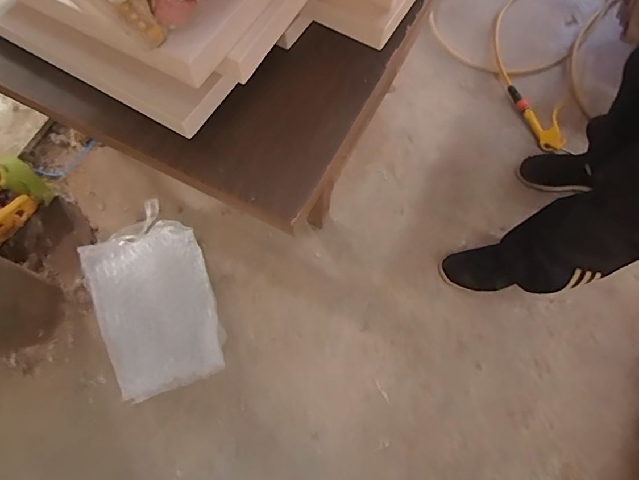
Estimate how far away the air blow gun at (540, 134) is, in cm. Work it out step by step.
Endpoints: (512, 85), (552, 151)
Physical size: about 19.8 cm
Apparent size = sqrt((552 - 512)^2 + (151 - 85)^2) = 77 px
Focal length: about 430 px
Depth = focal length * physical size / apparent size = 430 * 19.8 / 77 = 110.6 cm
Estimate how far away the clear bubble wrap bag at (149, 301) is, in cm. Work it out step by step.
Endpoints: (145, 201), (204, 379)
Physical size: about 40.2 cm
Apparent size = sqrt((204 - 145)^2 + (379 - 201)^2) = 188 px
Depth = focal length * physical size / apparent size = 430 * 40.2 / 188 = 91.9 cm
